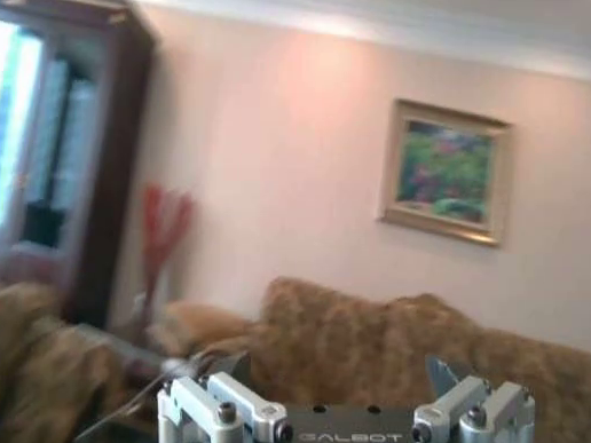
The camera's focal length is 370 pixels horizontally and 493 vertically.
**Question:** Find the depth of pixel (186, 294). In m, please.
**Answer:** About 2.69 m

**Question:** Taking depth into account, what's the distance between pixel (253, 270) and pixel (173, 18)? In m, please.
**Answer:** About 1.62 m

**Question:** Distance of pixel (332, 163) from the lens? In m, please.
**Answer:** About 2.65 m

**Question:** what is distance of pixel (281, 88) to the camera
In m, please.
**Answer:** About 2.78 m

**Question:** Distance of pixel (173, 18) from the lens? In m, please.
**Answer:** About 3.00 m

